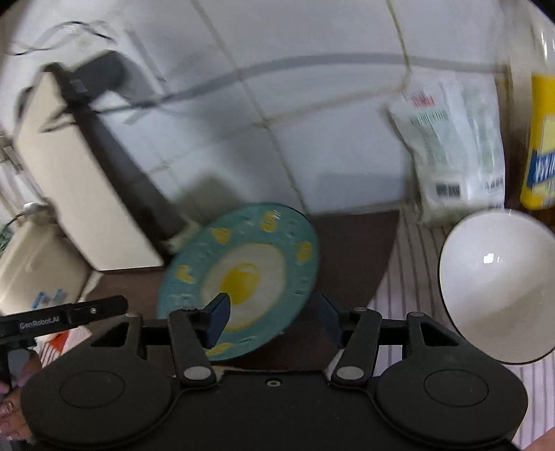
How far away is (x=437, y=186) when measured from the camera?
7.77 inches

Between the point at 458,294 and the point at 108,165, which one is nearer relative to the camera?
the point at 458,294

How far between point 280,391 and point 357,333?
3.6 cm

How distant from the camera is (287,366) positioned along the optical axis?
20.3 centimetres

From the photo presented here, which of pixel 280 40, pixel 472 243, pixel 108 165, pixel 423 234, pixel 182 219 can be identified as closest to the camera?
pixel 472 243

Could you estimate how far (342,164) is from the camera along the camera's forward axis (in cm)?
26.5

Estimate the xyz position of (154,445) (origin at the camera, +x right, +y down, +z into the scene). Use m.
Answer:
(-0.022, 0.038, 0.033)

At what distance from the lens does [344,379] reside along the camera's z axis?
54mm

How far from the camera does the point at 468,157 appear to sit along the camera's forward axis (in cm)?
17.2

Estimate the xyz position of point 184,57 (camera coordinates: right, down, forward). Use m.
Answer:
(-0.088, -0.180, 0.198)

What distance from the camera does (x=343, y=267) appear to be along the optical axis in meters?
0.251

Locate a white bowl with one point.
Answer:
(500, 288)

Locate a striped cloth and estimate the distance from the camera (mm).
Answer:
[409, 264], 220 mm

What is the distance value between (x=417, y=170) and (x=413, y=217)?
0.057 meters

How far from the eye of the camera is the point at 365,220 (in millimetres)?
282

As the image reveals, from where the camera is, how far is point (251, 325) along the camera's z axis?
240mm

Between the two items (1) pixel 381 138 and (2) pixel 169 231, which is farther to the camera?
(2) pixel 169 231

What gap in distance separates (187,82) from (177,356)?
0.847 ft

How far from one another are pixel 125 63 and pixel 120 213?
206 mm
